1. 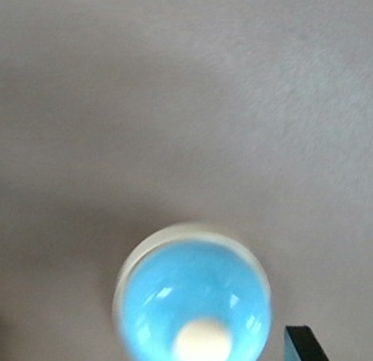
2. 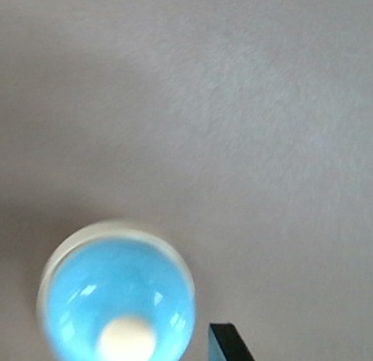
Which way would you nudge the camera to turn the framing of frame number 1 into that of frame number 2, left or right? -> right
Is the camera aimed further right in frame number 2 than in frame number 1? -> yes
